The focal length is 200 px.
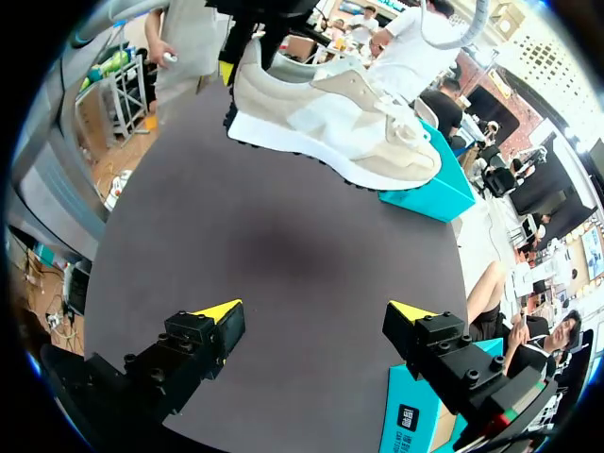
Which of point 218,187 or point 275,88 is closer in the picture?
point 275,88

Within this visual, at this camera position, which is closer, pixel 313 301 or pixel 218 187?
pixel 313 301

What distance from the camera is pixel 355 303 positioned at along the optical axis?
1.186ft

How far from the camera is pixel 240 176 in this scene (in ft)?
1.320

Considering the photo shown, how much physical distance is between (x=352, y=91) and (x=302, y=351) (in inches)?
14.47

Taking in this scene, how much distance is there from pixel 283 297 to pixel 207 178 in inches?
11.60

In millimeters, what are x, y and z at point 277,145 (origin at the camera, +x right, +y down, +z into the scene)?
(-42, -97, 206)

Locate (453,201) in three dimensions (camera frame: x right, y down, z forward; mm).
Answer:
(401, -89, 474)

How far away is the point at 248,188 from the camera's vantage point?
397mm

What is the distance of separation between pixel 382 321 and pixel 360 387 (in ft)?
0.476

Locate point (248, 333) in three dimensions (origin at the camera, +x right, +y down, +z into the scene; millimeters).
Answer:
(-109, 165, 280)

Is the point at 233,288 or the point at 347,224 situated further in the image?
the point at 347,224

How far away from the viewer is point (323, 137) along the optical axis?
0.193 m

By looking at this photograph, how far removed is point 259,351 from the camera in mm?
272

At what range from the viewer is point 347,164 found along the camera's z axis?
21.5 cm

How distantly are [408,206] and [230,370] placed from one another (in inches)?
22.31

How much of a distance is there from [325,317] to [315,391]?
5.61 inches

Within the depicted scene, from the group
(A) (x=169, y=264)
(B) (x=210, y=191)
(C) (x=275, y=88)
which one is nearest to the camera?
(C) (x=275, y=88)

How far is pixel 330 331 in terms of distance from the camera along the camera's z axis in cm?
32.4

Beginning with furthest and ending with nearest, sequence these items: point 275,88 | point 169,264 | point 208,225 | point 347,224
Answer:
1. point 347,224
2. point 208,225
3. point 169,264
4. point 275,88

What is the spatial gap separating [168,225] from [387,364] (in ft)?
1.688

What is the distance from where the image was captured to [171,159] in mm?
362

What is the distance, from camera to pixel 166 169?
0.349 m
